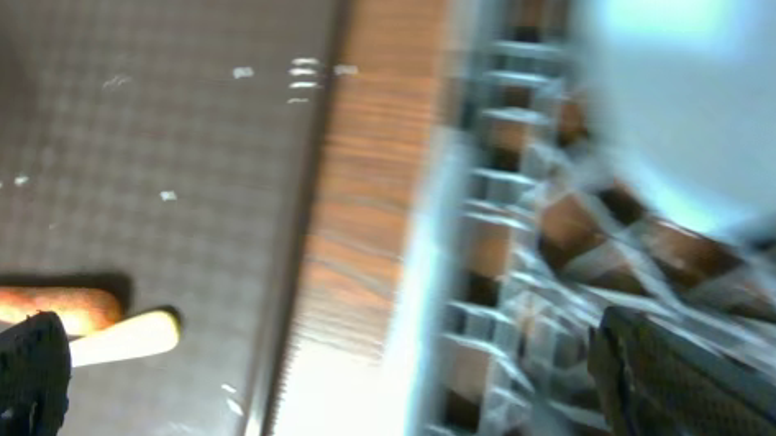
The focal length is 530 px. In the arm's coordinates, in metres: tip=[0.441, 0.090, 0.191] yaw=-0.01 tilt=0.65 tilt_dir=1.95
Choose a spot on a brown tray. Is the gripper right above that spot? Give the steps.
Brown tray: at (118, 123)
Where the gripper would land: (394, 306)
Offset right in the image ≈ -0.192 m
Offset up in the image ≈ 0.099 m
Image right, in the arm's axes = (cos(yaw), sin(yaw)) = (cos(-0.01), sin(-0.01)) = (1.000, -0.010)
Image up, in the arm's axes = (-sin(yaw), cos(yaw)) = (0.010, 1.000)
Move = offset right × image right + offset up × image up = -0.192 × (1.000, -0.010) + 0.099 × (0.010, 1.000) = (-0.191, 0.101) m
New position = tip + move = (0.441, 0.090) + (-0.191, 0.101) = (0.250, 0.191) m
Distance to move = √((-0.191)² + 0.101²) = 0.216 m
Lined up (within 0.02 m)? 0.216 ≥ 0.02, so no
